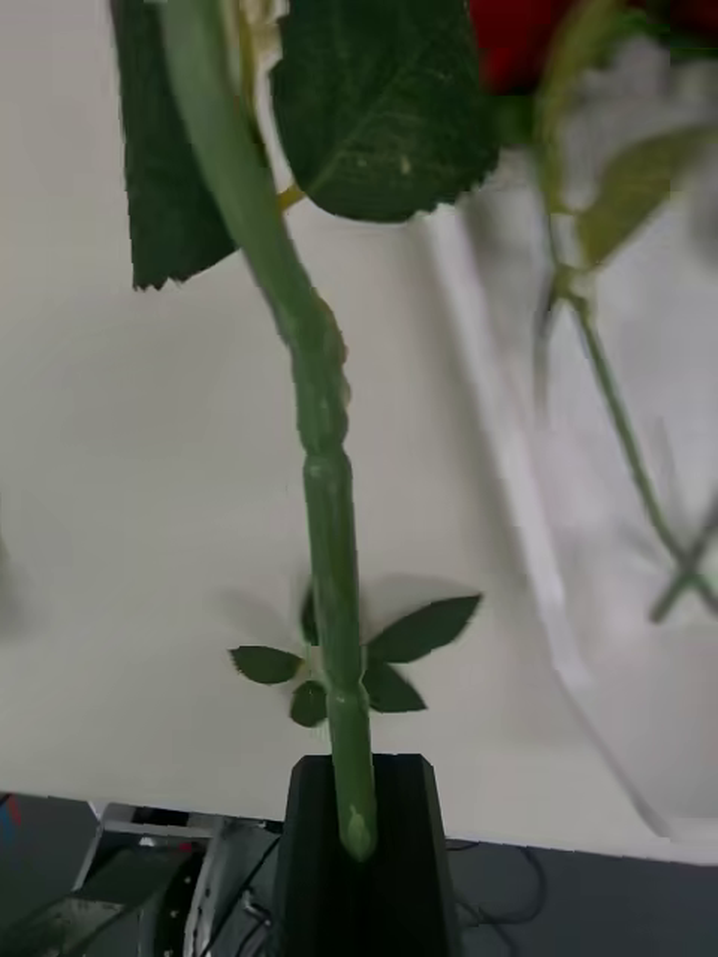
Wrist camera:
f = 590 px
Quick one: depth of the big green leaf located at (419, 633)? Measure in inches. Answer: Approximately 13.5 inches.
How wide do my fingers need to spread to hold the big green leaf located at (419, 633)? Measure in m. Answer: Approximately 0.026 meters.
